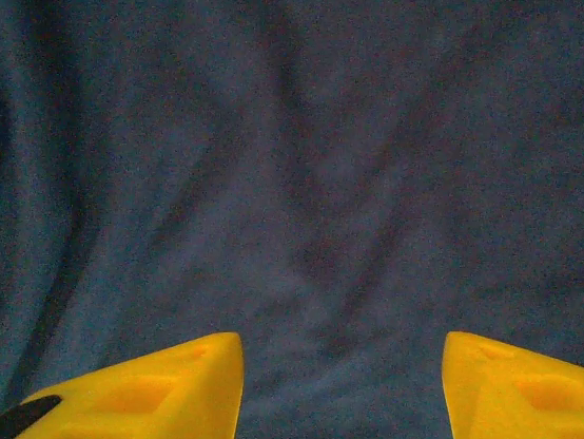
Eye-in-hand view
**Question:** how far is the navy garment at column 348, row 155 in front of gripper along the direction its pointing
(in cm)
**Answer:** 10.3 cm along the approach axis.

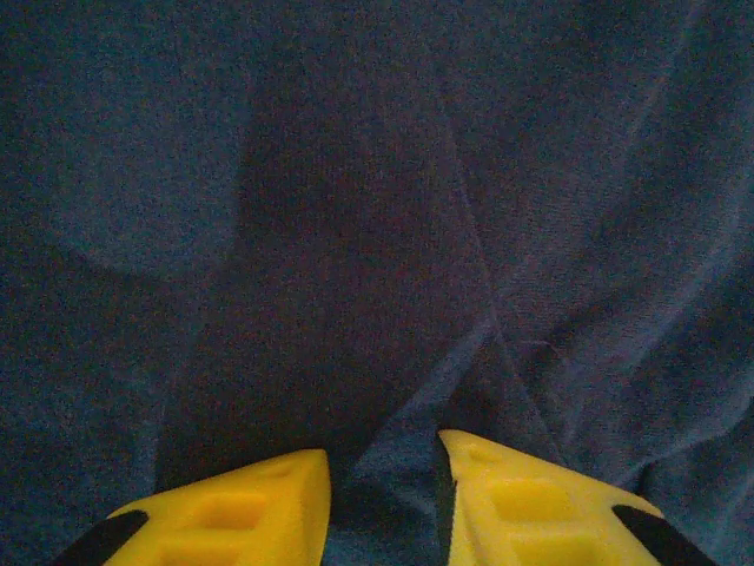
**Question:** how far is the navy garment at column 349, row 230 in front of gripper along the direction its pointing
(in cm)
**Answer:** 1.3 cm along the approach axis.

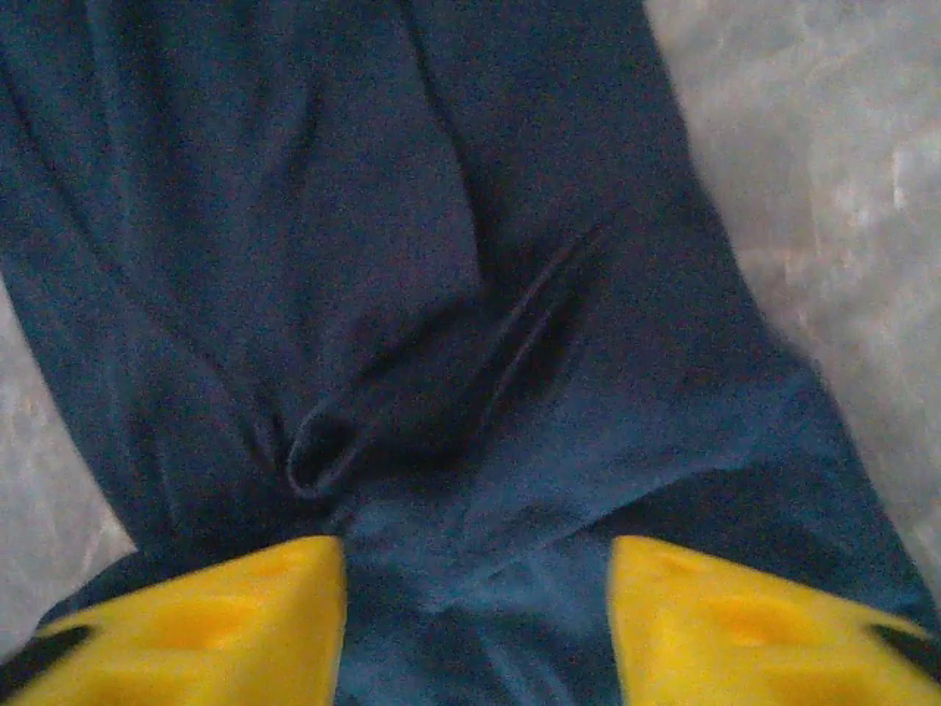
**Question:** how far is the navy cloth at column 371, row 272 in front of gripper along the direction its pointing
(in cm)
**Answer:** 9.6 cm along the approach axis.

